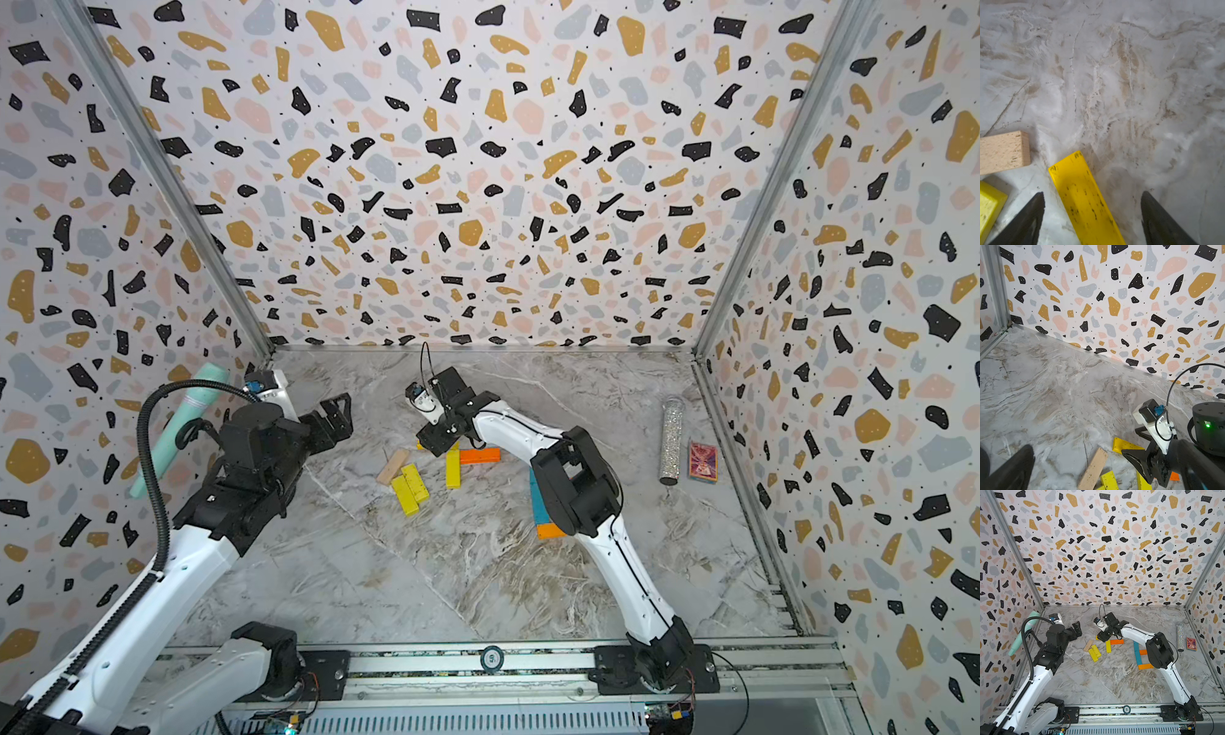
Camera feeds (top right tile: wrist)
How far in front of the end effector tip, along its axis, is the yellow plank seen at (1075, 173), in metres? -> Close to 0.02 m.
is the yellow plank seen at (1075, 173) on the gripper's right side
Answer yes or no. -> No
